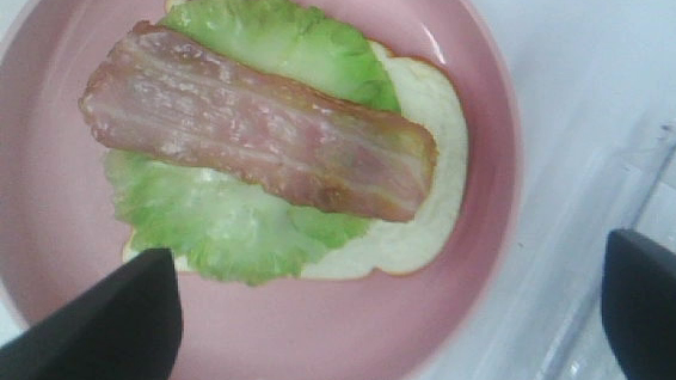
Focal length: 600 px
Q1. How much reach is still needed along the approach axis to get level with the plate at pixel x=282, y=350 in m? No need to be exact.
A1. I'd say 0.11 metres.

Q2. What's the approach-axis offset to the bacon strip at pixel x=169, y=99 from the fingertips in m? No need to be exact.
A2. 0.12 metres or so.

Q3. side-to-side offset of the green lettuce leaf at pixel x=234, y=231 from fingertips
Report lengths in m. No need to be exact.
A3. Should be 0.06 metres left.

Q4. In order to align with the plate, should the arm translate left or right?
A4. For the plate, it's left.

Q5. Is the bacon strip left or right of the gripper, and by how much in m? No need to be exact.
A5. Roughly 0.08 metres left.

